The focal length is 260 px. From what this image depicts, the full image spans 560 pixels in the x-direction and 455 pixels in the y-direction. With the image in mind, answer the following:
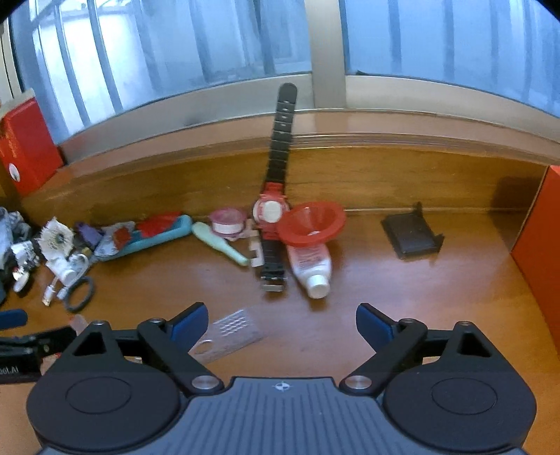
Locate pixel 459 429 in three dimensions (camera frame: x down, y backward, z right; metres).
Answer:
(0.038, -0.034, 0.036)

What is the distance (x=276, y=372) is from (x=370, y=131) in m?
0.251

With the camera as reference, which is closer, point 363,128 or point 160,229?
point 363,128

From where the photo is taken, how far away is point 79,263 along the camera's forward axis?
28.1 cm

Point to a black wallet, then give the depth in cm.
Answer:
(410, 235), 25.5 cm

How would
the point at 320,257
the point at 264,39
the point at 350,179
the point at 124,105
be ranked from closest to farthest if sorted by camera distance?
the point at 320,257 → the point at 350,179 → the point at 264,39 → the point at 124,105

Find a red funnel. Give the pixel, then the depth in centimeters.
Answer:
(312, 221), 26.7 centimeters

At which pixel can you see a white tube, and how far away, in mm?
(312, 266), 233 mm

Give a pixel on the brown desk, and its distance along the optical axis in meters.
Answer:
(350, 280), 0.234 meters

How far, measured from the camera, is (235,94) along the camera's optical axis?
0.338 metres

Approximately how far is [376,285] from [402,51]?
41.5 cm

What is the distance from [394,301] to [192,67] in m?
0.505

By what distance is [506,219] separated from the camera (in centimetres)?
25.6

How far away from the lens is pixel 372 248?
258 millimetres

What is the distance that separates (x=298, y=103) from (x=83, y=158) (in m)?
0.450

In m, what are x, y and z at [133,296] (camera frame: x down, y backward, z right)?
(0.056, -0.250, -0.165)

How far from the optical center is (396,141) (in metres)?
0.238

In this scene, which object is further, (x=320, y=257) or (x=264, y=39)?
(x=264, y=39)

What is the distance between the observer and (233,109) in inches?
13.91

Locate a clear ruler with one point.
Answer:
(231,333)

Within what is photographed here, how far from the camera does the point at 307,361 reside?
18.6cm

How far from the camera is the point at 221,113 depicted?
36.0 centimetres
